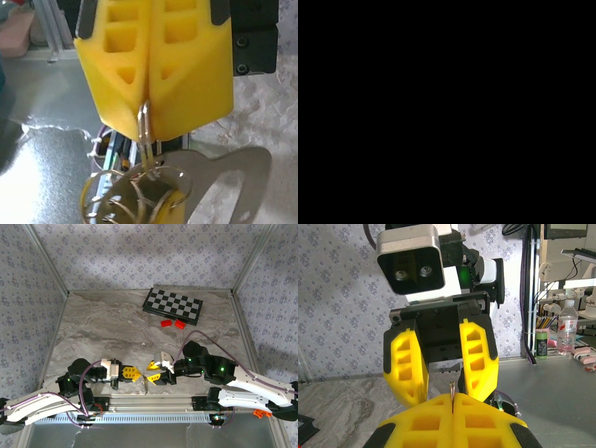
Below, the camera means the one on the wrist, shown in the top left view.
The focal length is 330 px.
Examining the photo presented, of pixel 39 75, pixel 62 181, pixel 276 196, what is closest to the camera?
pixel 276 196

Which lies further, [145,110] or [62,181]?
[62,181]

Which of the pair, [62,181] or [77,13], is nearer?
[77,13]

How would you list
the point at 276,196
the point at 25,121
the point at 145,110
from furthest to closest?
the point at 25,121 > the point at 276,196 > the point at 145,110

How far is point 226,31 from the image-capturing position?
97mm

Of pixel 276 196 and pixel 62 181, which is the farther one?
pixel 62 181

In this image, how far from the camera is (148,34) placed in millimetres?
103

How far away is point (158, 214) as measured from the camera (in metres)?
0.105

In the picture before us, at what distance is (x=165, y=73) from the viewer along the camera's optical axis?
0.094 m

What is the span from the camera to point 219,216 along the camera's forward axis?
42.2 centimetres

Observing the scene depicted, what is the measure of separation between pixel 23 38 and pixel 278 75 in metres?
0.567

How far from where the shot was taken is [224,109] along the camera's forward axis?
0.107 m

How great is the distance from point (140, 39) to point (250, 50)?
76 millimetres

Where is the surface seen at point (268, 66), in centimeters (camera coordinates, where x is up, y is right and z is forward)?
(2.3, 5.9, 15.9)

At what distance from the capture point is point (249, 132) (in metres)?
0.524

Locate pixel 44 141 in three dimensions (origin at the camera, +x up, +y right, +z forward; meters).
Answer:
(-0.049, -0.172, 0.555)

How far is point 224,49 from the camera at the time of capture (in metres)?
0.098

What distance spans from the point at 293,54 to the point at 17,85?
56.8 centimetres

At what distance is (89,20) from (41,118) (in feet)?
1.691

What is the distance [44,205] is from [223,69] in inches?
16.82

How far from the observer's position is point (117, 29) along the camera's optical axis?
0.105 m

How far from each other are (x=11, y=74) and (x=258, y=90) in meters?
0.503

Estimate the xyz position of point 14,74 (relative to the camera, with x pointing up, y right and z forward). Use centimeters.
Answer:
(7.9, -28.0, 70.7)
